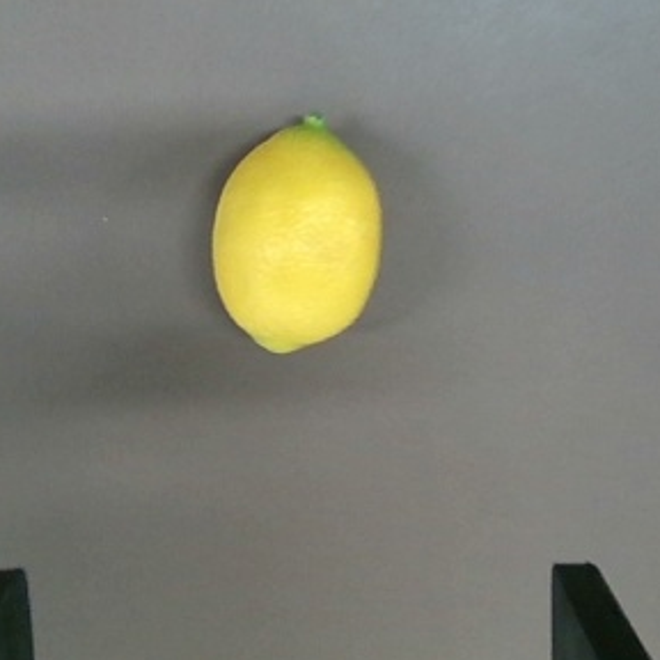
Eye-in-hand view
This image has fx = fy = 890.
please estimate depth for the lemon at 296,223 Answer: 0.335 m
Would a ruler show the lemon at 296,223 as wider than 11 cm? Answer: no
